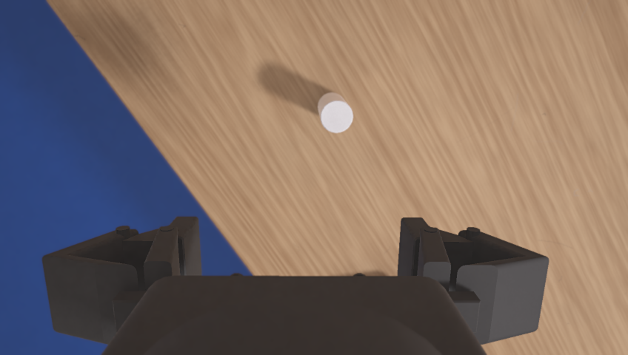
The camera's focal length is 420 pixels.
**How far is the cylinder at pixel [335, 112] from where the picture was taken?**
~0.245 metres

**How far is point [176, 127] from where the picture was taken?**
~0.290 metres

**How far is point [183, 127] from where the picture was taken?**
~0.290 metres

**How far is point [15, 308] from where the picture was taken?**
~1.204 metres

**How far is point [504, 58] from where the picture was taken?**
~0.282 metres

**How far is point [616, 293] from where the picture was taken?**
~0.341 metres

